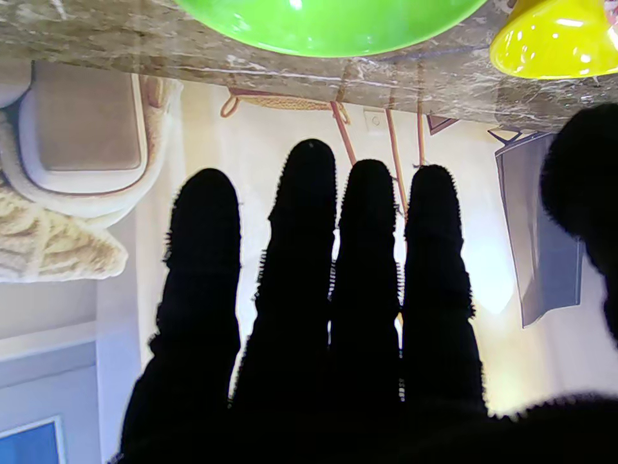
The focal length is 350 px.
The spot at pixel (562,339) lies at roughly 33 inches from the camera.
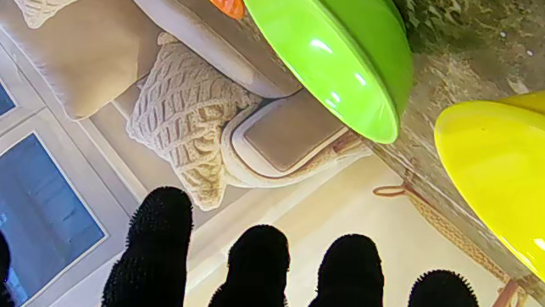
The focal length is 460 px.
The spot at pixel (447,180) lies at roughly 18 inches from the camera.
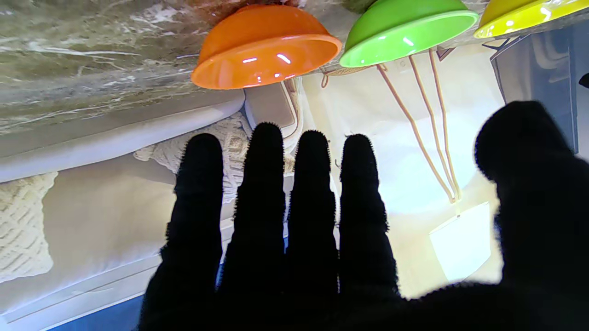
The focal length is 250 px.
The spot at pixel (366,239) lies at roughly 4 inches from the camera.
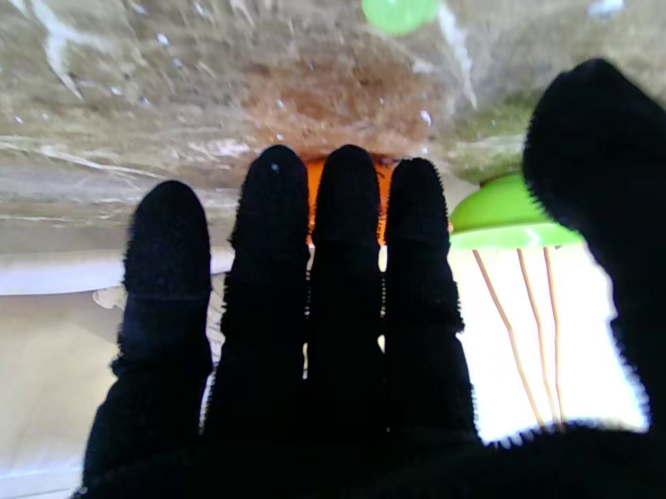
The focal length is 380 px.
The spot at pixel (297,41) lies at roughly 5 inches from the camera.
